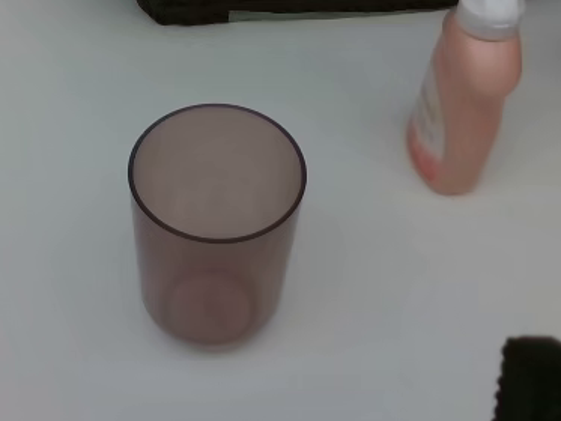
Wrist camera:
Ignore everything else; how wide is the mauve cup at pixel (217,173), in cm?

It measures about 6.4 cm.

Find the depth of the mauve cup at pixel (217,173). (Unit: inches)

15.7 in, roughly.

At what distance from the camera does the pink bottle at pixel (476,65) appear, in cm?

The camera is 41.3 cm from the pink bottle at pixel (476,65).

